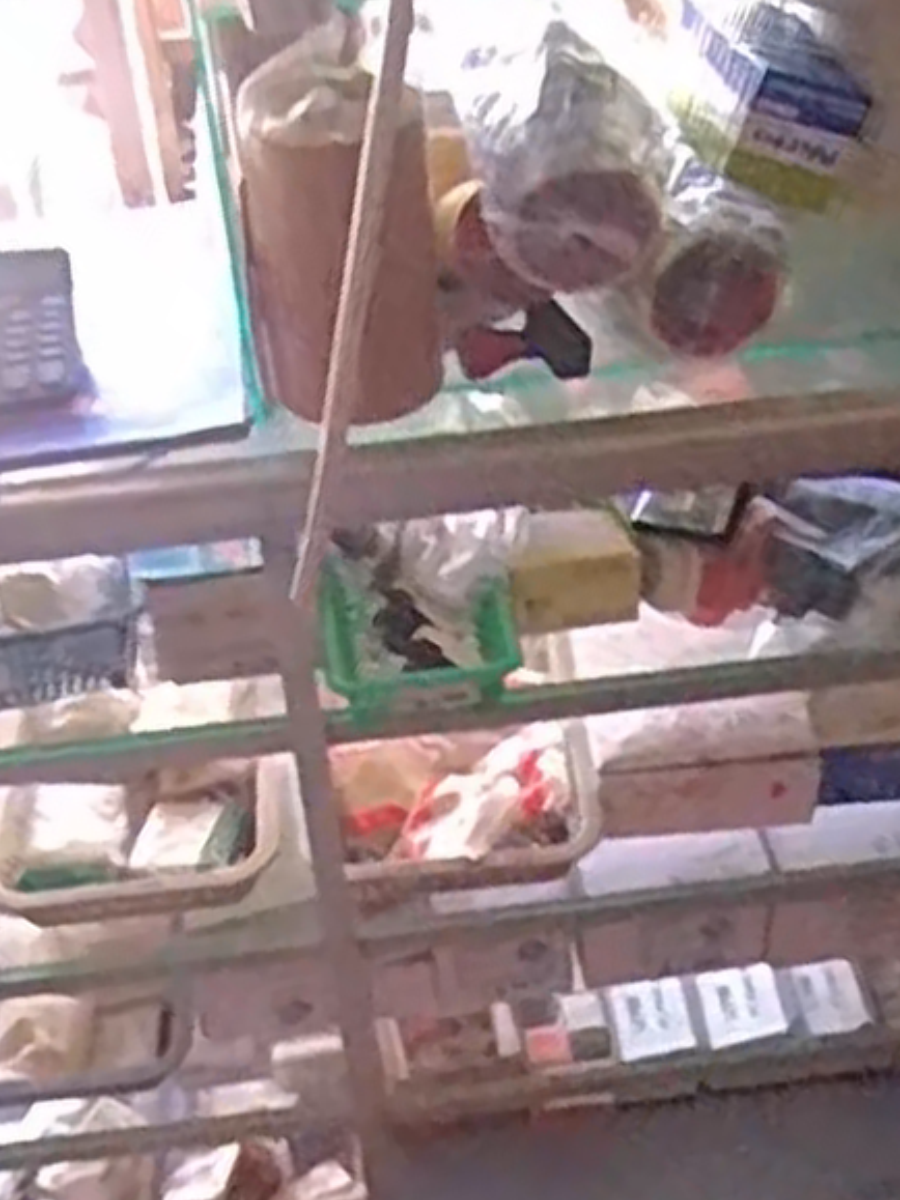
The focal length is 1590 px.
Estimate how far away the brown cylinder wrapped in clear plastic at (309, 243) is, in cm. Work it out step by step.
Opposite edges: (320, 27), (363, 426)
Real size ≈ 24.2 cm
Apparent size = √((363 - 320)² + (426 - 27)²) = 401 px
Depth = focal length · real size / apparent size = 1590 · 24.2 / 401 = 96.0 cm
